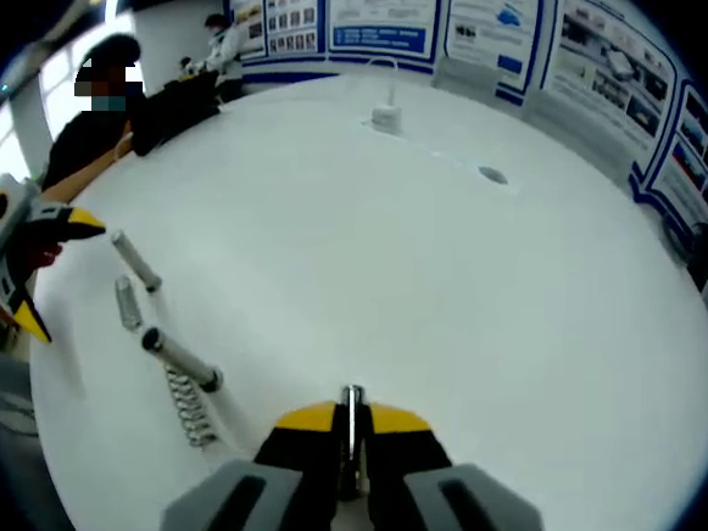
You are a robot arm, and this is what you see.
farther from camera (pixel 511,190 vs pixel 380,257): Pixel 511,190.
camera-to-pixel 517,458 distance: 9.1 cm.
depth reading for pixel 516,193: 26.2 cm.
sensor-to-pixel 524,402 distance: 11.3 cm.
